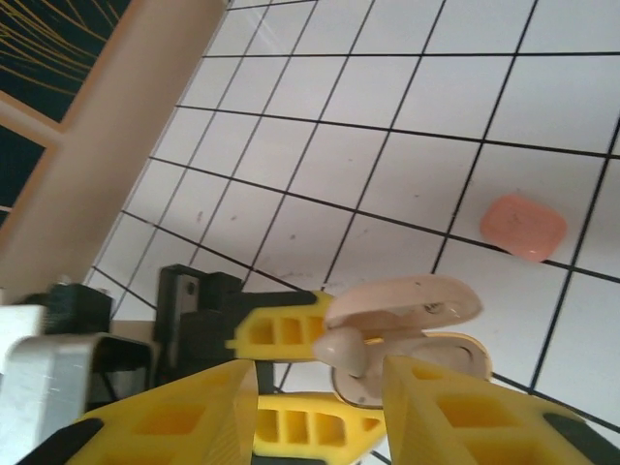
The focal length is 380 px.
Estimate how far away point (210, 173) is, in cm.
54.7
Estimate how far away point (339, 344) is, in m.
0.125
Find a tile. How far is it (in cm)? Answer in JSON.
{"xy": [560, 101], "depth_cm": 34.4}
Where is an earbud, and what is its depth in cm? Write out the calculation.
Location: (341, 348)
Edge pixels: (321, 337), (367, 358)
Size in the image = √((367 - 321)² + (358 - 337)²) = 51 px
True size ≈ 1.7 cm
Depth = focal length × true size / size in the image = 380 × 1.7 / 51 = 12.7 cm
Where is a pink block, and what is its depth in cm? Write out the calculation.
Location: (517, 225)
Edge pixels: (510, 253), (535, 203)
Size in the image = √((535 - 510)² + (253 - 203)²) = 56 px
True size ≈ 4.4 cm
Depth = focal length × true size / size in the image = 380 × 4.4 / 56 = 29.9 cm
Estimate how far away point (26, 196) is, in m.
0.580
